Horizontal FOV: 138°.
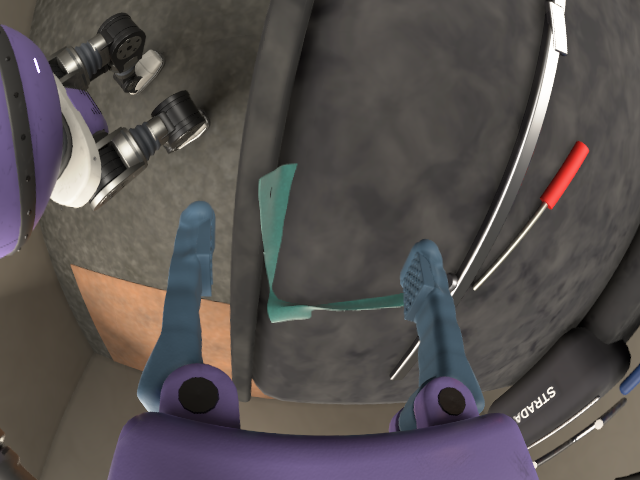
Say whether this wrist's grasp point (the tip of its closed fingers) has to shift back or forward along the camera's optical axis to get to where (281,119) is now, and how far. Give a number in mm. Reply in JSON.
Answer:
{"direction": "forward", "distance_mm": 36}

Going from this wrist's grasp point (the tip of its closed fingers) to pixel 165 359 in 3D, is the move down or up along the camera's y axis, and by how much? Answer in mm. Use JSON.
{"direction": "down", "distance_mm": 28}

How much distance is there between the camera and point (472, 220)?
214mm

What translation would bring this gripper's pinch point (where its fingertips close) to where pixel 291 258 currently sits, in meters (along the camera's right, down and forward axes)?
(-0.023, 0.015, 0.098)

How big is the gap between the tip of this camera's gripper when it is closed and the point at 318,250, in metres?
0.088

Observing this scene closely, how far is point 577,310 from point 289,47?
1.948 feet

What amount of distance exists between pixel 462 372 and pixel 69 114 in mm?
699

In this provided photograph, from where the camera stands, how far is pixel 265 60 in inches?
5.79

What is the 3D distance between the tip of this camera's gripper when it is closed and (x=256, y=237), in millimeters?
94

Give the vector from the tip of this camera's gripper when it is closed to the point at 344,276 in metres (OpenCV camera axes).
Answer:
(0.025, 0.031, 0.102)

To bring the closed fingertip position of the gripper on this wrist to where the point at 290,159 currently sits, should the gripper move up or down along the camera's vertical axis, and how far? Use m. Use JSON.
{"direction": "up", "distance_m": 0.064}

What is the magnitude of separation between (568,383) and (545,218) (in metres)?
0.354

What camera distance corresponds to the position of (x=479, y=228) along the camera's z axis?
21.9 cm

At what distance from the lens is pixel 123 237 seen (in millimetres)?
1142

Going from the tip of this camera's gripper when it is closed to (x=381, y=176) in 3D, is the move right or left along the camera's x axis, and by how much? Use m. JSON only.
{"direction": "right", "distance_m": 0.048}

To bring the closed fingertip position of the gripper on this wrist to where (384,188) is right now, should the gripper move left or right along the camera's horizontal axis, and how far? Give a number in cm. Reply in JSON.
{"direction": "right", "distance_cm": 5.2}

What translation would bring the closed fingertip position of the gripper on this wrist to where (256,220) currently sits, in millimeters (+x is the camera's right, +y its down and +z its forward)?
(-48, -17, 72)

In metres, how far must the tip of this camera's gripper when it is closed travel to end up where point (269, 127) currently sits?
0.093

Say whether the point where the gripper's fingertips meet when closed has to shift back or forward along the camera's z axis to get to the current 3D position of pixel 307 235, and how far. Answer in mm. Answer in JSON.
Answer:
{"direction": "forward", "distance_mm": 84}

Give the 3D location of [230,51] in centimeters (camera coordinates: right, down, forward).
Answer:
(-33.1, -69.7, 77.6)
